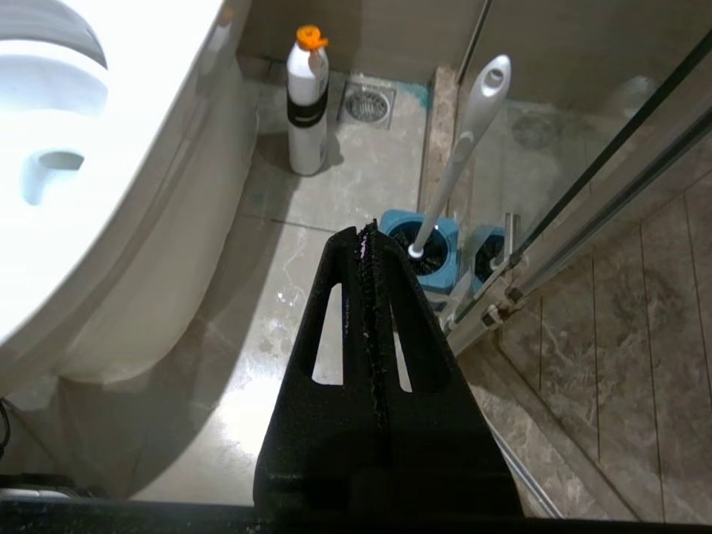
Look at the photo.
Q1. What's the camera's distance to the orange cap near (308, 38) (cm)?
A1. 59.3

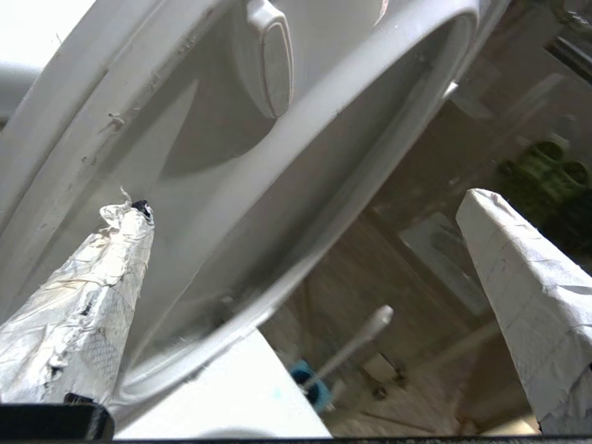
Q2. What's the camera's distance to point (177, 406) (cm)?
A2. 42.8

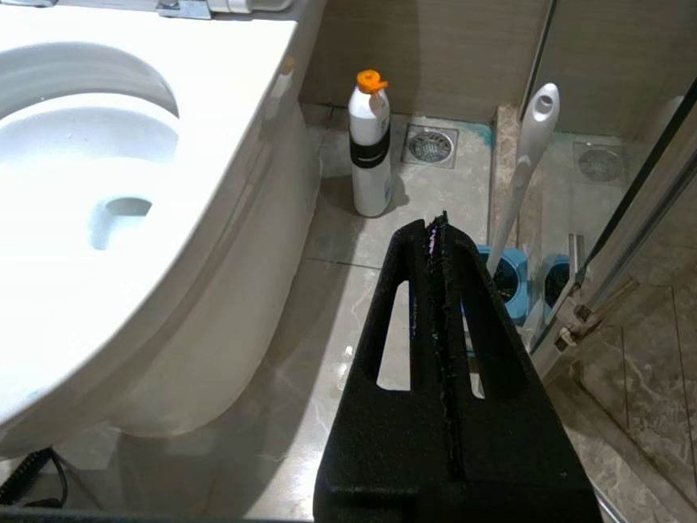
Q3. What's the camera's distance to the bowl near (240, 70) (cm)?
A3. 50.0

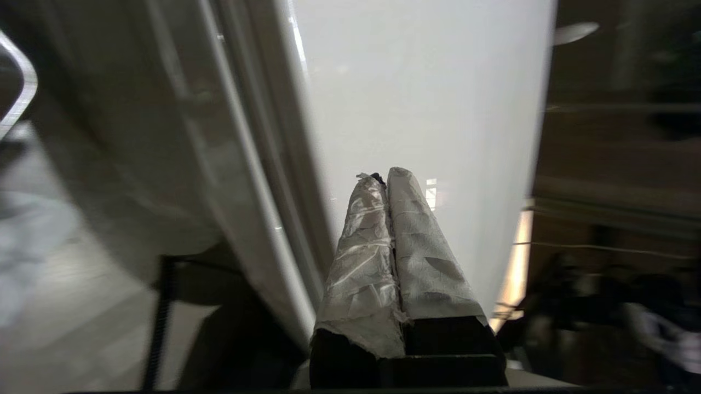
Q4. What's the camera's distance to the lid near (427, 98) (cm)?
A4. 25.9

